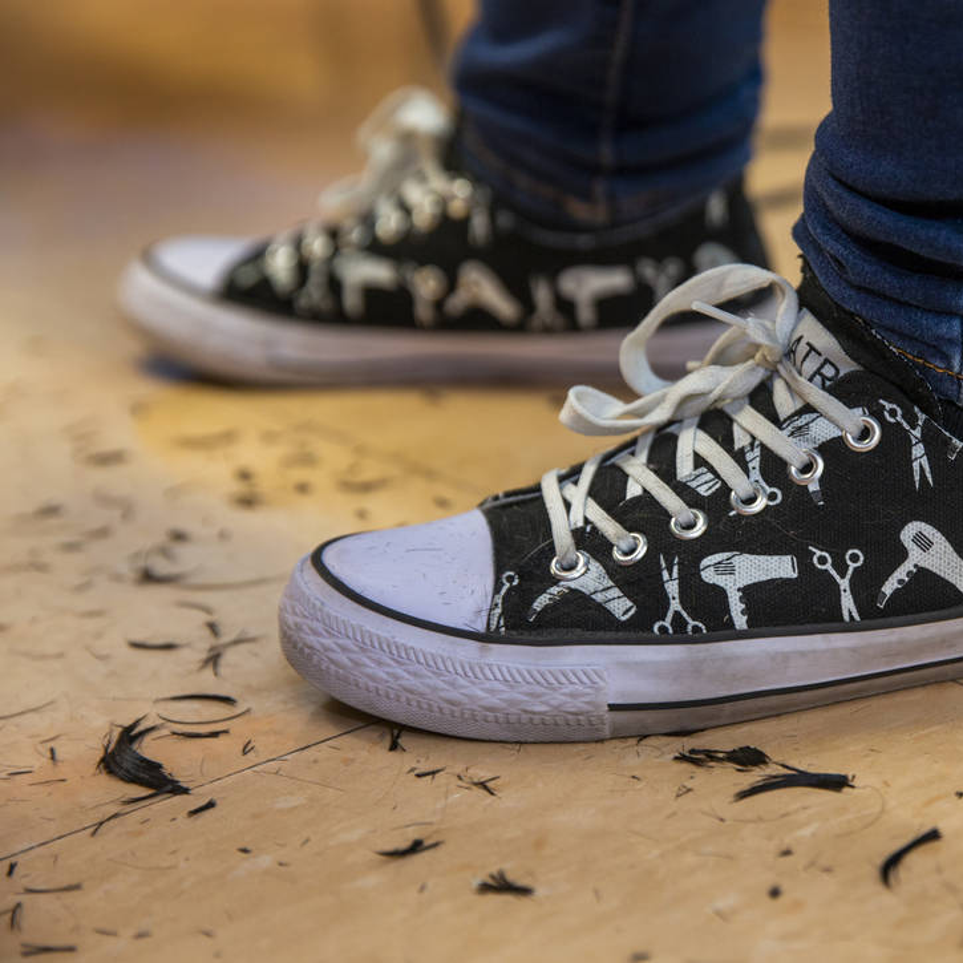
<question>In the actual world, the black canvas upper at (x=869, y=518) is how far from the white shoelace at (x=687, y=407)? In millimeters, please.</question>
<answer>64 mm</answer>
